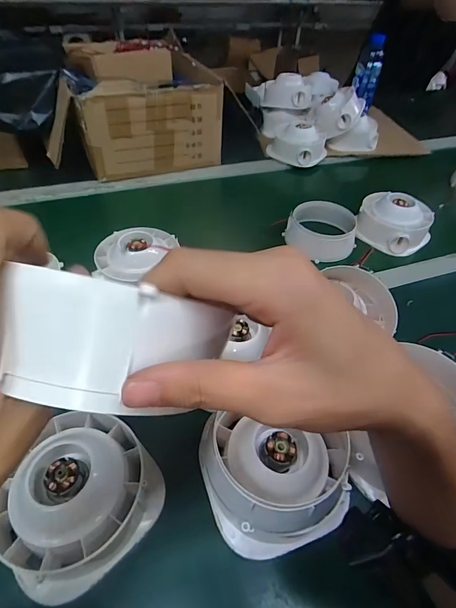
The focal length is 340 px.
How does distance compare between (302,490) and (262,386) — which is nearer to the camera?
(262,386)

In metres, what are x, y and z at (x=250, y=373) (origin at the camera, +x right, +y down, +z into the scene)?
(0.009, 0.027, 0.133)

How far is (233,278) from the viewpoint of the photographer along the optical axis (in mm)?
124

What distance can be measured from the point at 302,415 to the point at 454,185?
905mm

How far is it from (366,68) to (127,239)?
887 millimetres

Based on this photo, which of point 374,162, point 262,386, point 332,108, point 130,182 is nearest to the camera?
point 262,386

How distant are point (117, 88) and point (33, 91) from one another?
6.80 inches

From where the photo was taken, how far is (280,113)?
3.085 feet

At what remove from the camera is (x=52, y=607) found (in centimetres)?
27.4

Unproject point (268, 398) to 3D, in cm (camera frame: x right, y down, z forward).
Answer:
(1.5, 3.6, 13.1)

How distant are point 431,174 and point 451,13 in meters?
0.849

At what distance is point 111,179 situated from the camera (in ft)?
2.440

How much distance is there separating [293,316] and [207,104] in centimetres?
72.6

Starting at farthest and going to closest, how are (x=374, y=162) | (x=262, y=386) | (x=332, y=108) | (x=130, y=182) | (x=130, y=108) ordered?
(x=374, y=162) > (x=332, y=108) > (x=130, y=182) > (x=130, y=108) > (x=262, y=386)

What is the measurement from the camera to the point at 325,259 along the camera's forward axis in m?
0.600

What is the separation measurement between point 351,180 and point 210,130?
43.8 centimetres

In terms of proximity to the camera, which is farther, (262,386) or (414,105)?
(414,105)

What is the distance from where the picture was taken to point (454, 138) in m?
1.014

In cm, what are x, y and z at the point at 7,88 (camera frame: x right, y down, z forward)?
(-39.7, -38.8, 61.9)

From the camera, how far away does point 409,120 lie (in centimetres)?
150.3

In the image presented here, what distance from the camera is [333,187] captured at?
96.2cm

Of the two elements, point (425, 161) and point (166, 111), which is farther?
point (425, 161)

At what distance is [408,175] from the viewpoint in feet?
2.924
